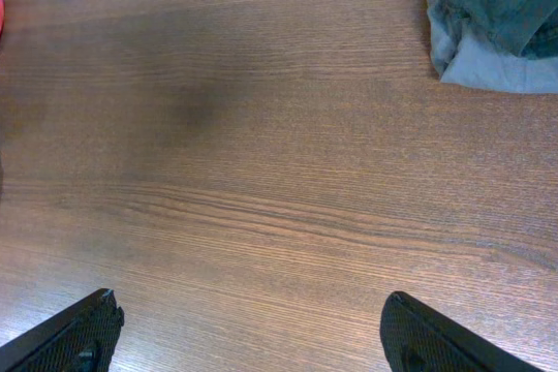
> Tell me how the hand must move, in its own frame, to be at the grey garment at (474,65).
right: 0.196 m / up: 0.046 m / forward: 0.239 m
